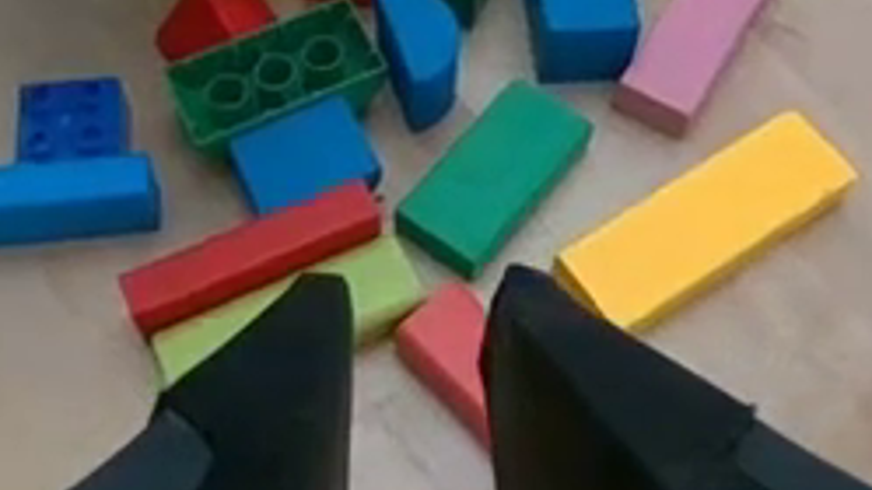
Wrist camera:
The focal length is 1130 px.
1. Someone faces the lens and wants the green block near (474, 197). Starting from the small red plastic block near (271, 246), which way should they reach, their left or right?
left
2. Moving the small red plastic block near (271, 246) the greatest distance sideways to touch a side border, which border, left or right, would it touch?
right
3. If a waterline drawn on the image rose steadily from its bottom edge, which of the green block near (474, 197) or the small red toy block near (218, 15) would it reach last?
the small red toy block
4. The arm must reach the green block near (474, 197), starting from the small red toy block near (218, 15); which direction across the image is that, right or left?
right
